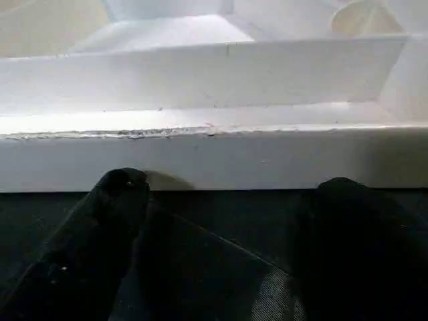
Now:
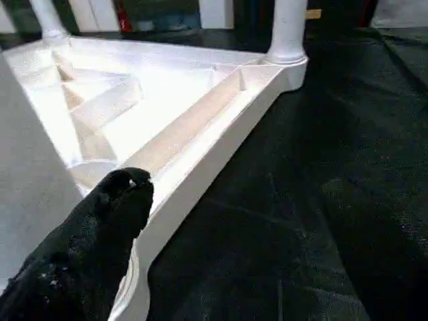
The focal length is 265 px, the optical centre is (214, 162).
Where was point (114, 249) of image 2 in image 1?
on the gripper
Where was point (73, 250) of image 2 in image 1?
on the gripper
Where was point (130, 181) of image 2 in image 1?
on the gripper
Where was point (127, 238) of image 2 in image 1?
on the gripper
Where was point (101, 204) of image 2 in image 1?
on the gripper
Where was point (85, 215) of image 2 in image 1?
on the gripper
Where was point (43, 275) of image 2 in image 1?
on the gripper
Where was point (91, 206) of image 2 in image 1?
on the gripper
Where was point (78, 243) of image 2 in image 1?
on the gripper
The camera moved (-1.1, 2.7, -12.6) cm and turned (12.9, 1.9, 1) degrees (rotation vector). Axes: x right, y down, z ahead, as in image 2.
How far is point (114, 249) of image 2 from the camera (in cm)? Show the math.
Same point in image 1: it moves with the camera, so can't triangulate
Depth by eye ≈ 7.5 cm
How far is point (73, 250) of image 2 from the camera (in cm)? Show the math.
Same point in image 1: it moves with the camera, so can't triangulate
Depth by eye ≈ 6.2 cm
